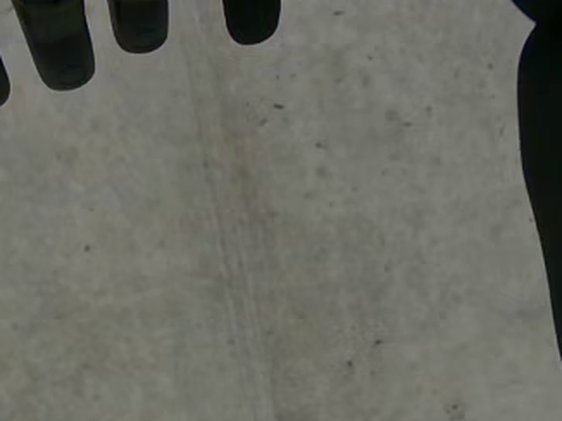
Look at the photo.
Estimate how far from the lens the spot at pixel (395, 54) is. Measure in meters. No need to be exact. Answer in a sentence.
The spot at pixel (395, 54) sits about 0.75 m away.
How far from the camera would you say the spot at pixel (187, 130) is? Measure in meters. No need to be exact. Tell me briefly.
0.67 m from the camera.
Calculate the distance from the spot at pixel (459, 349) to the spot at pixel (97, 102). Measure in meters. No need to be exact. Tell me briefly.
Estimated: 0.45 m.
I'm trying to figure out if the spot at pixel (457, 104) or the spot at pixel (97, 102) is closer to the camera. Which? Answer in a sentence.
That's the spot at pixel (97, 102).
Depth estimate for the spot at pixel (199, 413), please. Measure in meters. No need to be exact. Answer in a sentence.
That's 0.63 m.
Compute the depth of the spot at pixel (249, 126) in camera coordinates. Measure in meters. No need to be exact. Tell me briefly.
About 0.69 m from the camera.
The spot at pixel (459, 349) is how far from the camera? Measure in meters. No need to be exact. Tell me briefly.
0.73 m or so.
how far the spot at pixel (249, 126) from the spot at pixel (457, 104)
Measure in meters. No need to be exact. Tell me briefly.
0.25 m or so.
